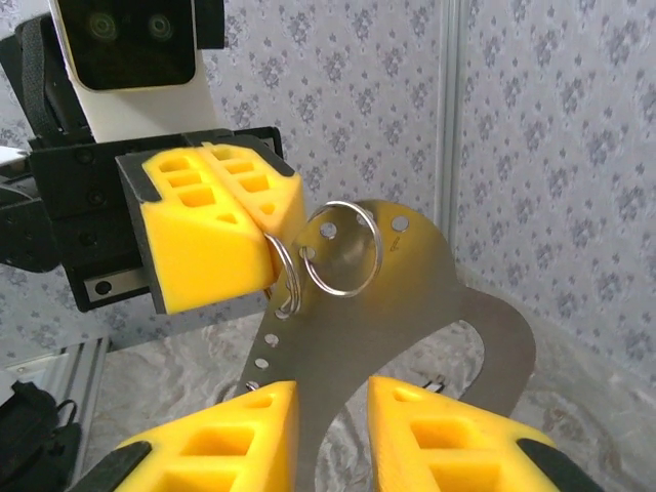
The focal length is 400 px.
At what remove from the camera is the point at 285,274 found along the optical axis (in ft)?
0.35

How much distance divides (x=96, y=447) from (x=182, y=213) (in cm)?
55.7

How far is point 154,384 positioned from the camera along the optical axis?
0.61 metres

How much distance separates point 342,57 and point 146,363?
628 millimetres

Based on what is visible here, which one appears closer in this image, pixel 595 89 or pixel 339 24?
pixel 595 89

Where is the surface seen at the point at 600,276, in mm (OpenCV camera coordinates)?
(407, 45, 596)

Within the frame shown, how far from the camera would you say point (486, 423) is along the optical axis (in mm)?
68

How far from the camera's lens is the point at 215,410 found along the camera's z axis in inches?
2.98

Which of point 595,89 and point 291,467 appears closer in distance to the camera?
point 291,467

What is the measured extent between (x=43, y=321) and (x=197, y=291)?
742 millimetres

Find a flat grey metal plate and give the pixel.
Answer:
(399, 308)

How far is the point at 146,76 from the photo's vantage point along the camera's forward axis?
14.6 cm

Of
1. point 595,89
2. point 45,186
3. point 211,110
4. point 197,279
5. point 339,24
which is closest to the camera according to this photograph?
point 197,279

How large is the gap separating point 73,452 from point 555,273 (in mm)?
761

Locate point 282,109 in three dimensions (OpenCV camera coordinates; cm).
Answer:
(-8.3, -24.3, 70.7)

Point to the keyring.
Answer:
(285,275)

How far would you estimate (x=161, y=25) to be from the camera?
14.1 centimetres

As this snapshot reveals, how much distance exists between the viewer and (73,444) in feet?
1.69

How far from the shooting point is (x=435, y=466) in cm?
5.8
